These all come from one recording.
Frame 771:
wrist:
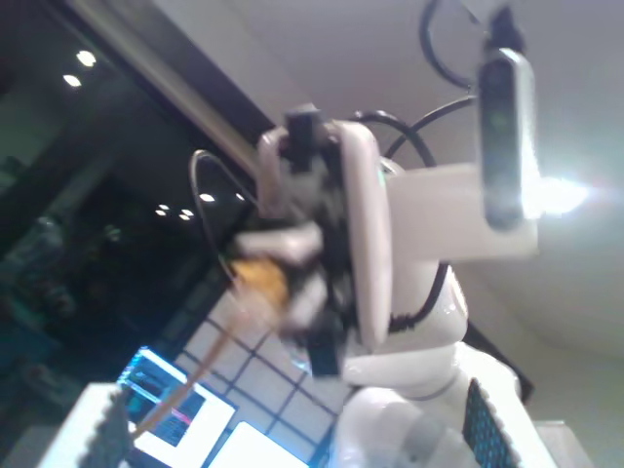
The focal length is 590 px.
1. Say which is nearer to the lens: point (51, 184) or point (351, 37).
point (351, 37)
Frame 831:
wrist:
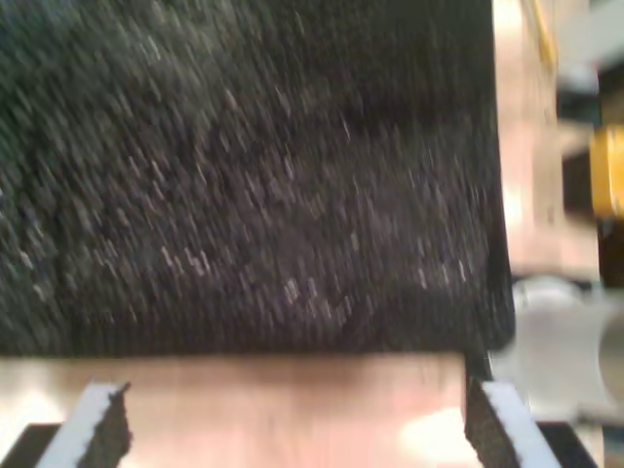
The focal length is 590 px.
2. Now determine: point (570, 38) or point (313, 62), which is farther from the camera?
point (570, 38)
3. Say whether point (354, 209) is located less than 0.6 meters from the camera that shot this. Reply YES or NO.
YES
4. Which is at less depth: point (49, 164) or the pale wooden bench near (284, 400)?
point (49, 164)
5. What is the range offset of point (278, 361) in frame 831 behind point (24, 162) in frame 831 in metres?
~0.12 meters
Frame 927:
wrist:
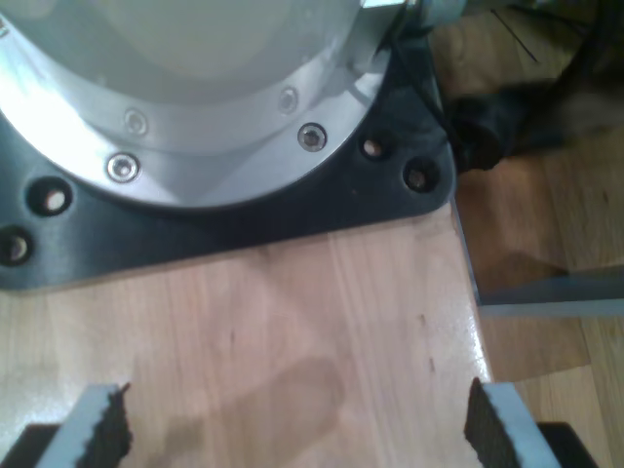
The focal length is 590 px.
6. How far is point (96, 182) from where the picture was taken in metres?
~0.16 meters
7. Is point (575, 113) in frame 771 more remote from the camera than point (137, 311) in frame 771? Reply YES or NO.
NO
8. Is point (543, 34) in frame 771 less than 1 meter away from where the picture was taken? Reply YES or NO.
NO
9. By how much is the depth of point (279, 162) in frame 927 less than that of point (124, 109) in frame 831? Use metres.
0.20 meters
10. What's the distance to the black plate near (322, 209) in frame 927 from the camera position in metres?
~0.17 meters
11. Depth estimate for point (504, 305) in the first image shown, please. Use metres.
~3.41 meters
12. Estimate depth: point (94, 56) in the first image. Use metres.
~2.72 meters
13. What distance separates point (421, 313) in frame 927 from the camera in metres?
~0.18 meters
